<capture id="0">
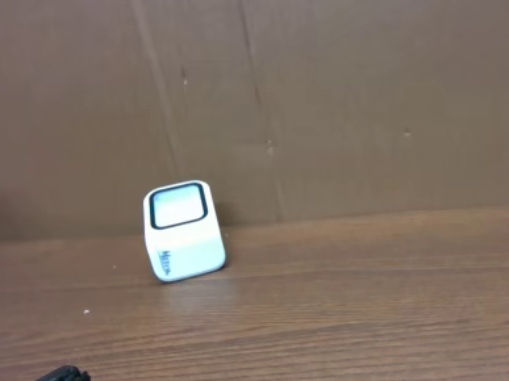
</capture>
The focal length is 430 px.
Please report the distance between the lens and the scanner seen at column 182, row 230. 51.9 cm
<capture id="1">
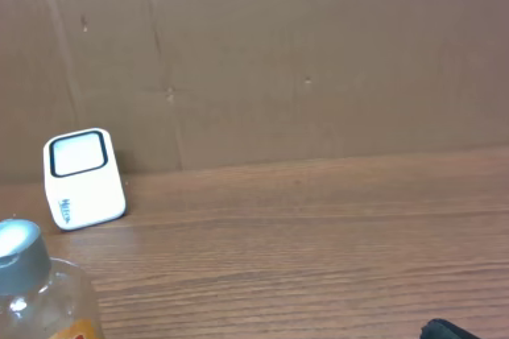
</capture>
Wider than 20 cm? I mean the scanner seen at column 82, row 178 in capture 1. No
